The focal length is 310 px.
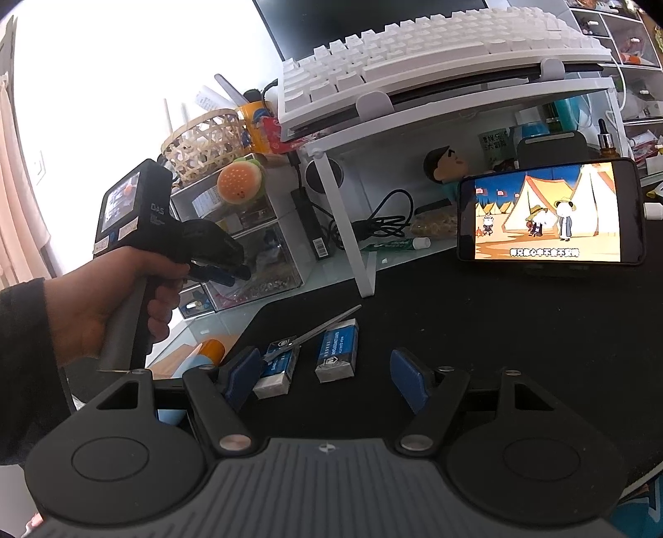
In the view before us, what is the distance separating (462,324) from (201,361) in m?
0.195

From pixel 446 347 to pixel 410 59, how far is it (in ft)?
0.692

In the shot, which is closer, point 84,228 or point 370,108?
point 370,108

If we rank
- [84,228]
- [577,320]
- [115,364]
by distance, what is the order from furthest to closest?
[84,228], [115,364], [577,320]

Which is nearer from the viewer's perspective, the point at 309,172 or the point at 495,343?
the point at 495,343

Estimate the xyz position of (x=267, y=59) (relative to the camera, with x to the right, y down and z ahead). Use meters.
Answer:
(-0.102, -0.368, 0.410)

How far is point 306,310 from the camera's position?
0.986 feet

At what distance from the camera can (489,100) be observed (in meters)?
0.189

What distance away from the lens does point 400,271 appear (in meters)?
0.299

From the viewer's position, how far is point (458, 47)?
0.176 m

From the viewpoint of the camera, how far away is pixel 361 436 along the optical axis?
0.130m

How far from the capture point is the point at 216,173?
13.77 inches

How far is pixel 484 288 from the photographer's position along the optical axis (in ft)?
0.667

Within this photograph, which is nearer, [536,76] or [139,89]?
[536,76]

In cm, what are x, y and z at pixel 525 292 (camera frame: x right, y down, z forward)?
(13.1, 0.9, 17.4)

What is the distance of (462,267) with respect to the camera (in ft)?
0.819

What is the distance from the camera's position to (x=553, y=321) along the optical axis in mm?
137

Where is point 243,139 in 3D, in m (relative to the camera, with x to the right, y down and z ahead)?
(-0.113, -0.187, 0.368)

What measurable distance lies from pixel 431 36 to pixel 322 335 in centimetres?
28.4

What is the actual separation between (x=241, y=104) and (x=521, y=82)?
36.1 cm

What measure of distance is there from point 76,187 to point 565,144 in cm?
91.2

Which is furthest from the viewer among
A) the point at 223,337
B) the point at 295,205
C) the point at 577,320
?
the point at 295,205

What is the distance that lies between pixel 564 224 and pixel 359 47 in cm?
23.8
